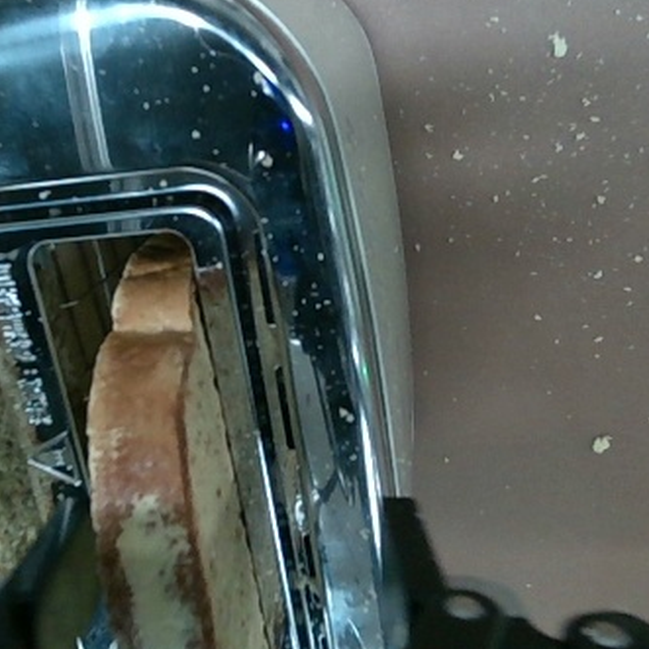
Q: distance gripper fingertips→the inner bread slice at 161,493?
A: around 4.3 centimeters
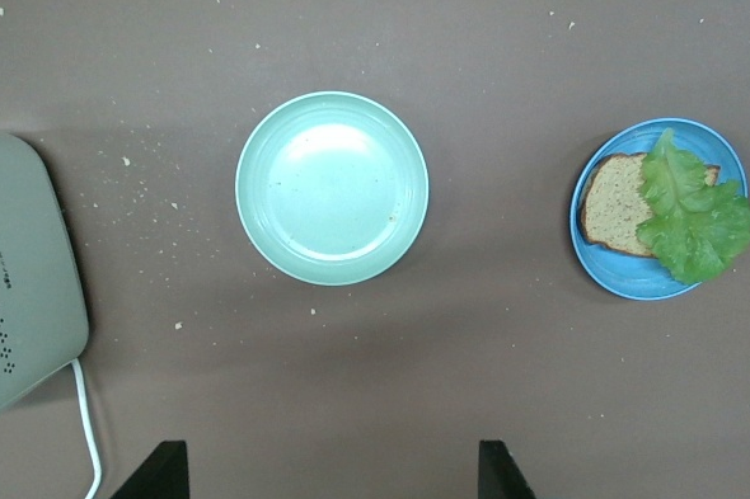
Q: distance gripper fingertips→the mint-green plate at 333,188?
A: around 38.8 centimeters
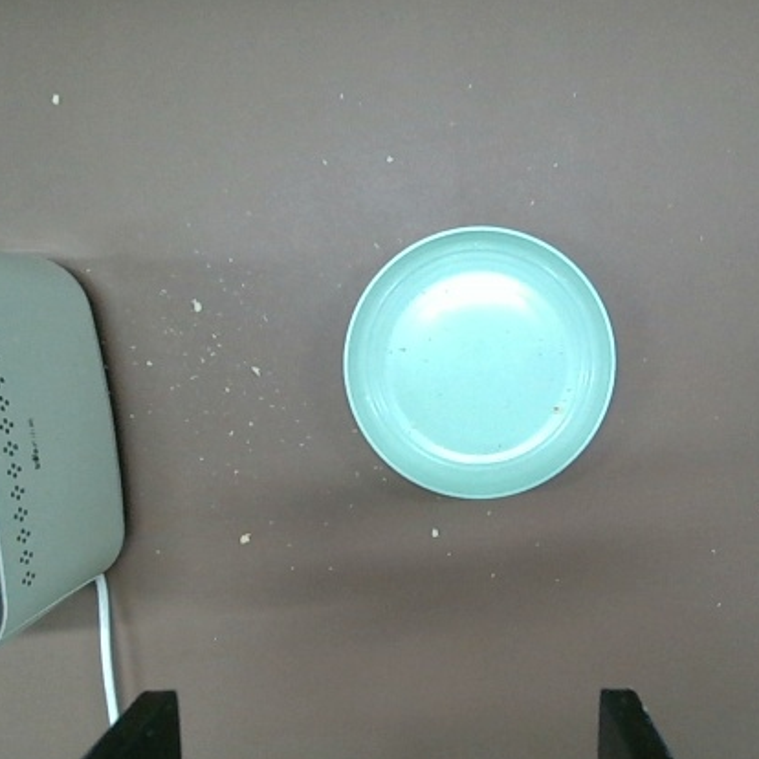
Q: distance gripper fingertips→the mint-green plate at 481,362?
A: around 39.3 centimeters
